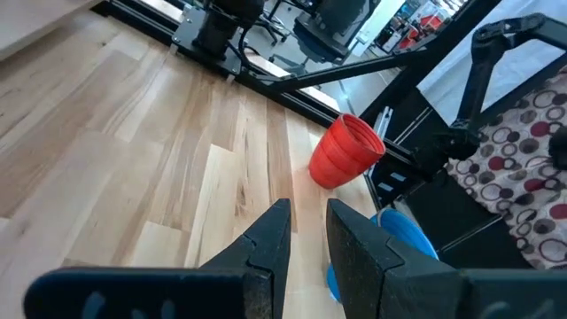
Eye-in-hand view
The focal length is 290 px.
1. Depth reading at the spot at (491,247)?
6.2 feet
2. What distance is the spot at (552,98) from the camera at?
5.9 feet
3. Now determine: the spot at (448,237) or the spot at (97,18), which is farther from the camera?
the spot at (448,237)
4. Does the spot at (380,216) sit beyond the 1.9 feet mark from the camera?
no
